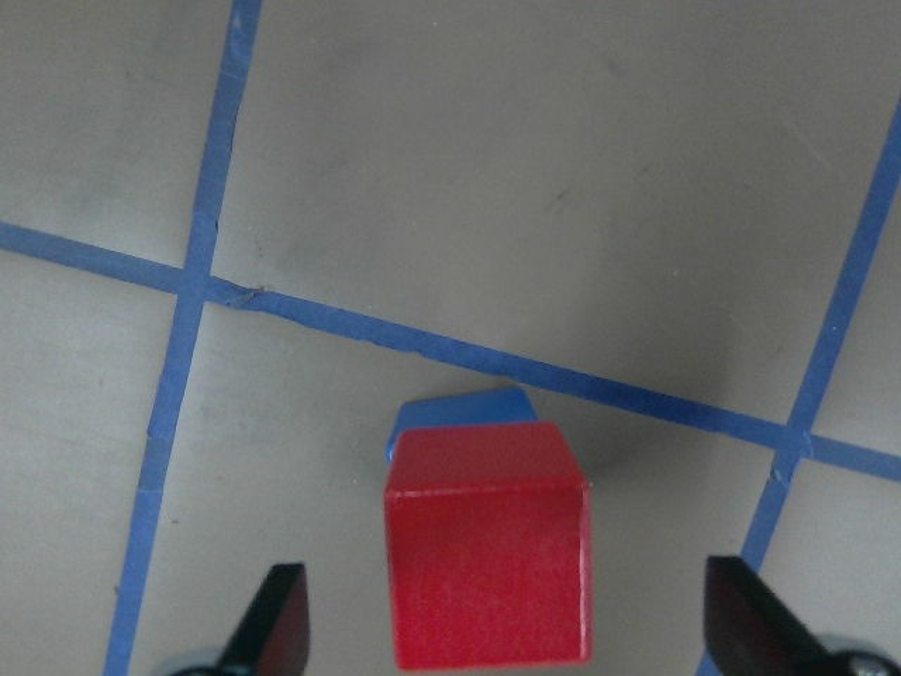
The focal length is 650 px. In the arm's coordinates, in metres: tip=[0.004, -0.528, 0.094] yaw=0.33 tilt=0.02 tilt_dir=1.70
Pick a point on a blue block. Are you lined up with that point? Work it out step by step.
Blue block: at (493, 407)
Going straight down, the gripper lands at: (501, 573)
Gap right in the image ~ 0.003 m
Gap up in the image ~ 0.027 m
Image right, in the arm's axes = (cos(yaw), sin(yaw)) = (cos(0.33), sin(0.33)) = (0.946, 0.324)
Image up, in the arm's axes = (-sin(yaw), cos(yaw)) = (-0.324, 0.946)
Move = gap right * image right + gap up * image up = 0.003 * (0.946, 0.324) + 0.027 * (-0.324, 0.946) = (-0.006, 0.027) m
Goal = tip + move = (0.004, -0.528) + (-0.006, 0.027) = (-0.002, -0.501) m
Length of the move = sqrt((-0.006)**2 + 0.027**2) = 0.028 m
Lined up (within 0.02 m)? 0.028 >= 0.02, so no
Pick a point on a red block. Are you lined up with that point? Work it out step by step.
Red block: at (486, 500)
Going straight down, the gripper lands at: (501, 573)
Gap right in the image ~ -0.004 m
Gap up in the image ~ 0.020 m
Image right, in the arm's axes = (cos(yaw), sin(yaw)) = (cos(0.33), sin(0.33)) = (0.946, 0.324)
Image up, in the arm's axes = (-sin(yaw), cos(yaw)) = (-0.324, 0.946)
Move = gap right * image right + gap up * image up = -0.004 * (0.946, 0.324) + 0.020 * (-0.324, 0.946) = (-0.010, 0.018) m
Goal = tip + move = (0.004, -0.528) + (-0.010, 0.018) = (-0.006, -0.510) m
Length of the move = sqrt((-0.010)**2 + 0.018**2) = 0.021 m
Lined up (within 0.02 m)? 0.021 >= 0.02, so no
